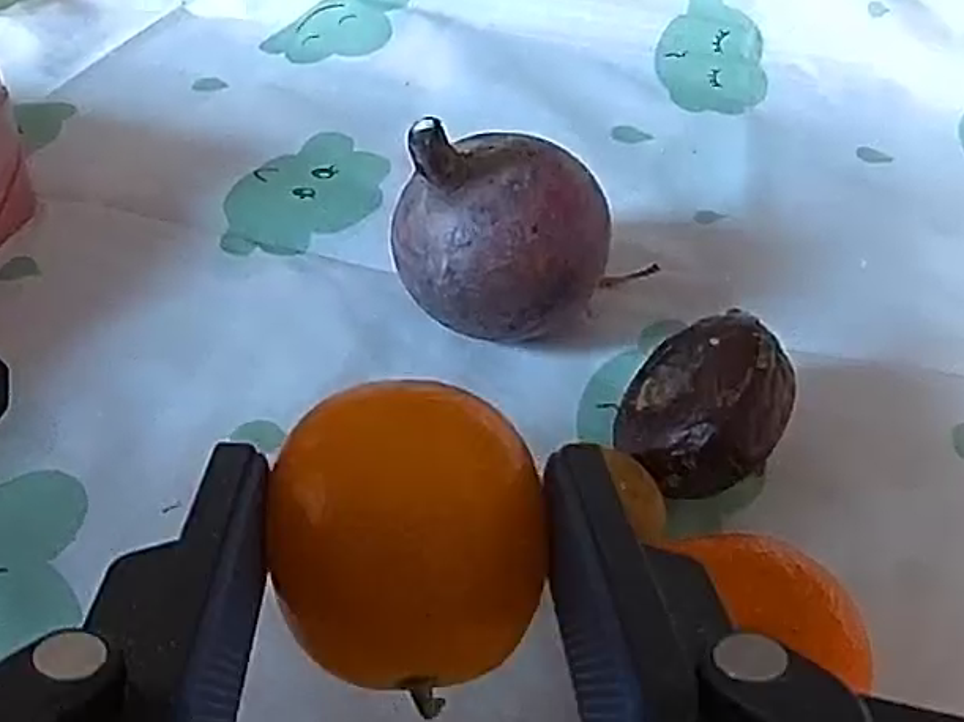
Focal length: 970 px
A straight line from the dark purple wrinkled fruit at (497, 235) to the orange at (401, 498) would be 108 millimeters long.
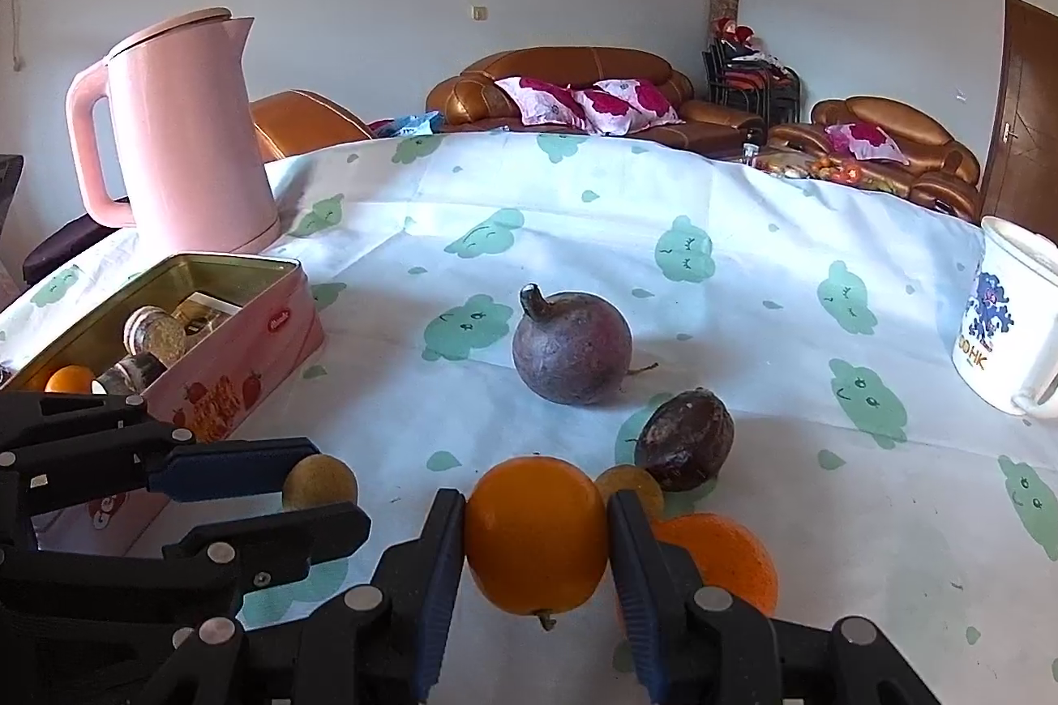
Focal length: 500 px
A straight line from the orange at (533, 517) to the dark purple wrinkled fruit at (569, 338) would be 102 millimeters long.
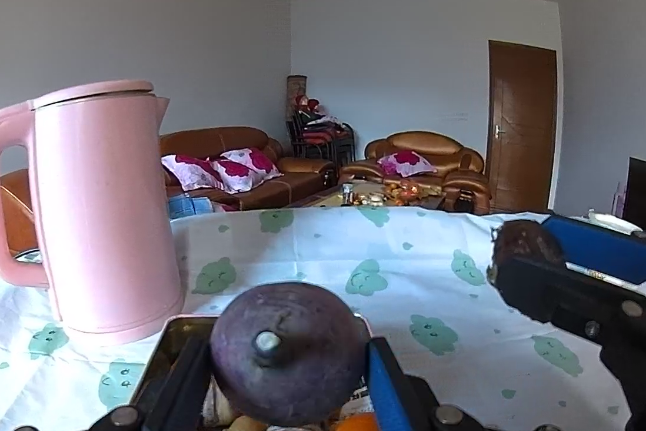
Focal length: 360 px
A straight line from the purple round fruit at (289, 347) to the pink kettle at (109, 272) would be 244 millimeters long.
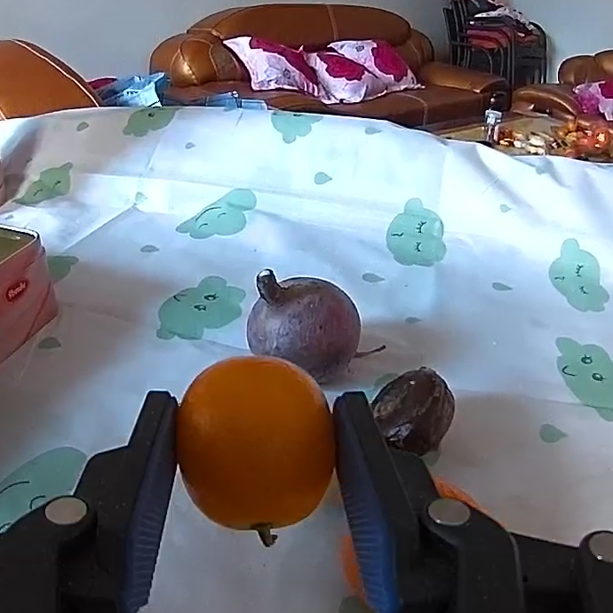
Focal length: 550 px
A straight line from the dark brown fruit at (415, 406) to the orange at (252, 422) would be 106 millimeters long.
